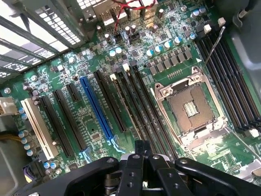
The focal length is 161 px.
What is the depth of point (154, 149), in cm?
21.7
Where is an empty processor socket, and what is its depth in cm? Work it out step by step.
Pixel: (191, 109)
Edge pixels: (178, 81), (204, 140)
Size in the image = √((204 - 178)² + (140 - 81)²) = 64 px
Actual size ≈ 8.6 cm
Depth = focal length · actual size / size in the image = 161 · 8.6 / 64 = 21.6 cm
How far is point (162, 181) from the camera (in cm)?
7.9
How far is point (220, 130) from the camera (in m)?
0.211
